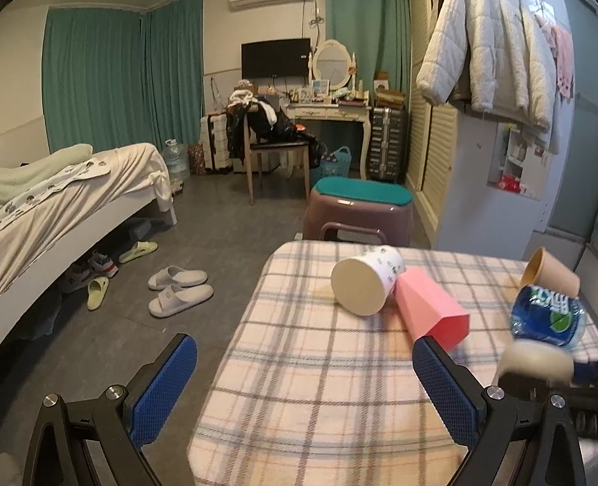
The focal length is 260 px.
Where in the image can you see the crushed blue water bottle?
(549,316)

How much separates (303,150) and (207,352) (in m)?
1.386

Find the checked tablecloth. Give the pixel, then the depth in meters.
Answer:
(322, 397), 0.210 meters

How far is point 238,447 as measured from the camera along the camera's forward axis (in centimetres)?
16.6

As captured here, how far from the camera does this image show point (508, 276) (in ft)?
1.139

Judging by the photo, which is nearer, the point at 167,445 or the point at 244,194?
the point at 167,445

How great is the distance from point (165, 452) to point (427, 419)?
0.737m

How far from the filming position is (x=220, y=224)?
166.3 cm

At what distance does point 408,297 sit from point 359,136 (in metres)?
2.322

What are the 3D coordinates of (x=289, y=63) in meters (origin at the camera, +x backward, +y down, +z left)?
(-2.229, -1.840, 0.101)

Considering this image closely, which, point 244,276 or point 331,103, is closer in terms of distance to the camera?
point 244,276

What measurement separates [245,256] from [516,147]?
3.126 meters

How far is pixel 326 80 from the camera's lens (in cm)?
221.5

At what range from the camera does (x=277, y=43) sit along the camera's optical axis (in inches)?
83.93

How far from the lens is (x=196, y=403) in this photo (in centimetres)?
65.3

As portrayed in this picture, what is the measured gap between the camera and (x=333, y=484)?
0.448ft

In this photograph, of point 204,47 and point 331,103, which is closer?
point 331,103

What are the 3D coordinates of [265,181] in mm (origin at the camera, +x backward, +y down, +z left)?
(-2401, -578, 313)

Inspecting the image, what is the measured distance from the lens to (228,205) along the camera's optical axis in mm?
1952
